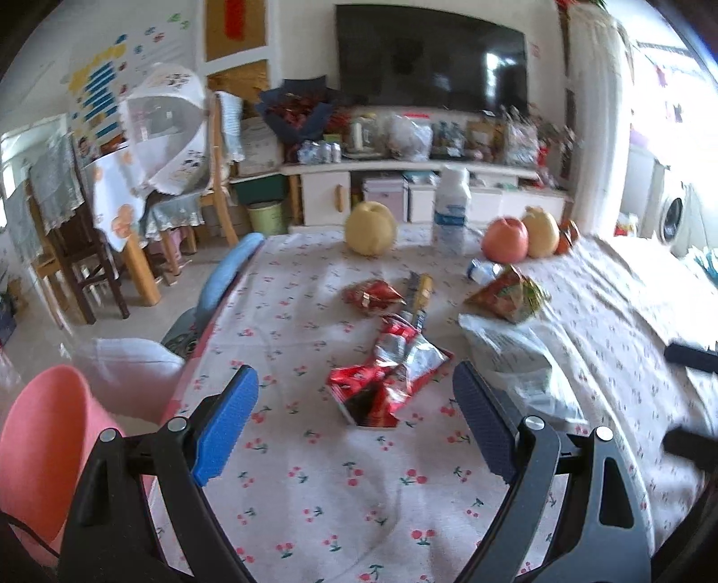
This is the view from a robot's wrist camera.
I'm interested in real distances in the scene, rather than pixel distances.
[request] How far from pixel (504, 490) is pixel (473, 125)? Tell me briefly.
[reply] Around 179.4 cm, point to point.
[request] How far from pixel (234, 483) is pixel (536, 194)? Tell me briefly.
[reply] Around 183.3 cm, point to point.
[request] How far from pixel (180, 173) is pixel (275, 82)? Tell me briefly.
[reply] Around 78.0 cm, point to point.
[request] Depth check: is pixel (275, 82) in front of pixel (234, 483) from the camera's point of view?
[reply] no
